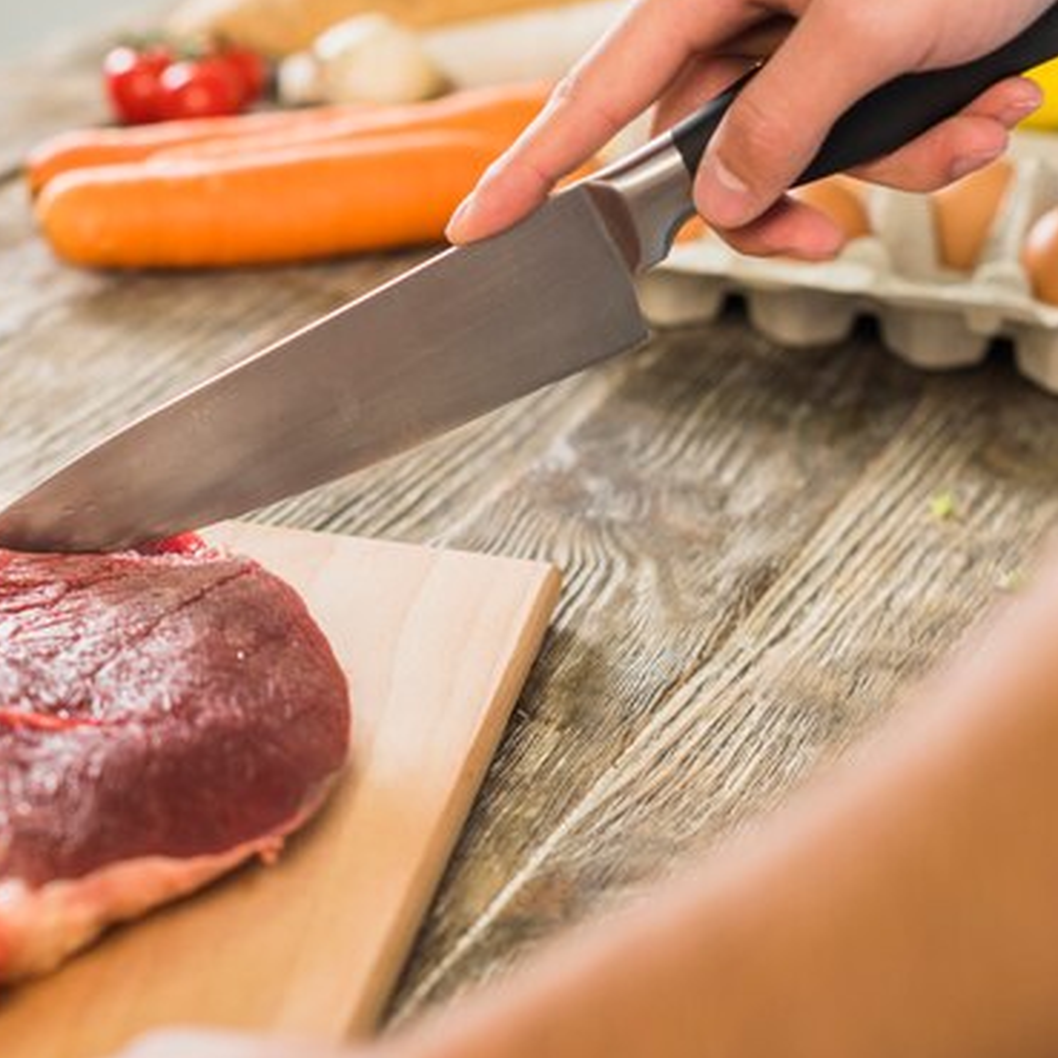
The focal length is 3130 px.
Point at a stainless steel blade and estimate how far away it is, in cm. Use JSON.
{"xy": [354, 388], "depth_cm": 89.4}
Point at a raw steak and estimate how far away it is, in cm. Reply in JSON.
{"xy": [58, 761], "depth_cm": 79.9}
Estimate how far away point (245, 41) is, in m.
1.413
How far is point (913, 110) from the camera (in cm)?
93.4
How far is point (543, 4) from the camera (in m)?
1.339
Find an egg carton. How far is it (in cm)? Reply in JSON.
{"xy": [979, 293], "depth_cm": 104.4}
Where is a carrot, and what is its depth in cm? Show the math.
Position in the image: (285, 130)
Endpoints: (27, 164), (543, 101)
Size in the image = √((543 − 27)² + (164 − 101)²) = 520 px
True size ≈ 20.6 cm
Depth = focal length × true size ÷ size in the image = 3130 × 20.6 ÷ 520 = 124.0 cm
